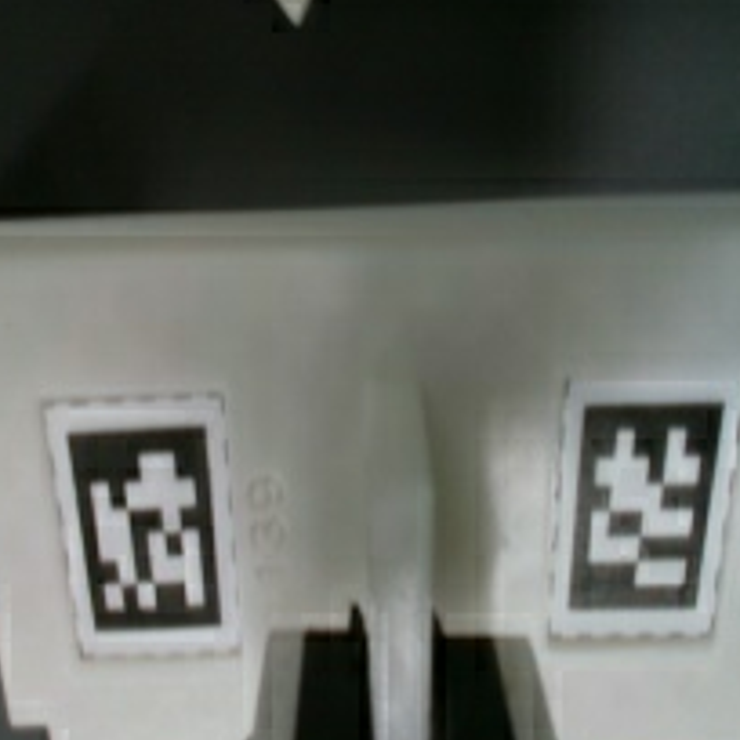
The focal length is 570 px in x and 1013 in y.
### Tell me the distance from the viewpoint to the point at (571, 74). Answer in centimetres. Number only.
14.2

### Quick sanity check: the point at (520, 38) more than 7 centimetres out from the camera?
yes

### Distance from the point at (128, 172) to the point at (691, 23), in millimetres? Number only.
147

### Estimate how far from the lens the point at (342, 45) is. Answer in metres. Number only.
0.145

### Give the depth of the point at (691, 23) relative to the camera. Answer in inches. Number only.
5.3

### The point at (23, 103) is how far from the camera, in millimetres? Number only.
160

